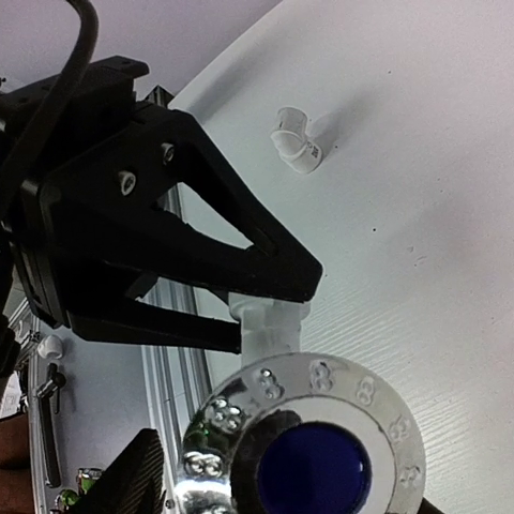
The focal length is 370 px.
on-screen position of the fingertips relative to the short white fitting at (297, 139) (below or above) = below
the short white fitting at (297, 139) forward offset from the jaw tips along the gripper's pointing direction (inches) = 12.1
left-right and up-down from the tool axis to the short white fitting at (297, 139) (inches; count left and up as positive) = -1.7, 1.4
